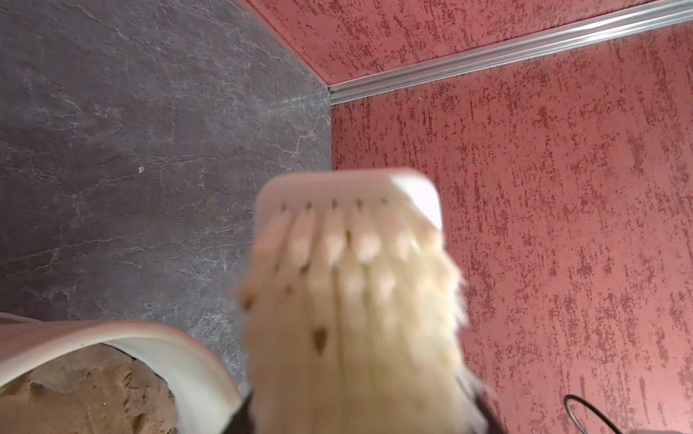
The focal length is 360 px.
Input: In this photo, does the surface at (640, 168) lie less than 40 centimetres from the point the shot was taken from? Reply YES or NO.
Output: NO
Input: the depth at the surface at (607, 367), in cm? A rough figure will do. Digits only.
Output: 62
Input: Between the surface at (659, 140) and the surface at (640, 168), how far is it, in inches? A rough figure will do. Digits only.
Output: 2
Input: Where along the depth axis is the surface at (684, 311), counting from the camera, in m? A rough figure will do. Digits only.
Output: 0.59
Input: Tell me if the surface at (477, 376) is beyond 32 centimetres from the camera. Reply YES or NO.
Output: YES
